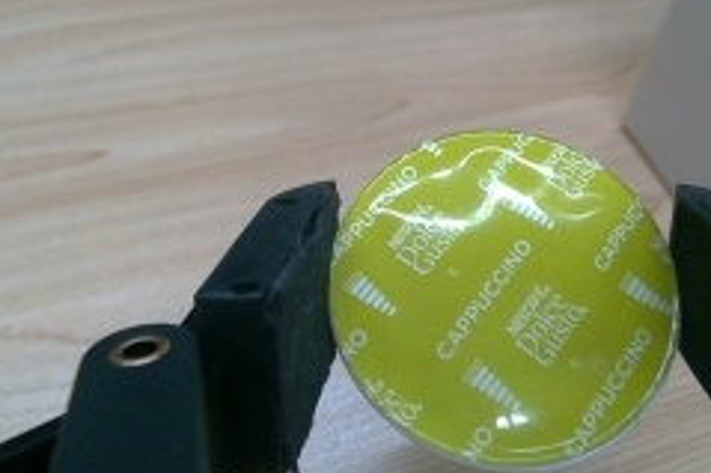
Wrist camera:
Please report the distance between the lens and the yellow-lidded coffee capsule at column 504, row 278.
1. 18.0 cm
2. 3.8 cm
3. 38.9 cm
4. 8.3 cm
4

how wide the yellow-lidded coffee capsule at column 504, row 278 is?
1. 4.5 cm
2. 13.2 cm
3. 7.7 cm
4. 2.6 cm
1

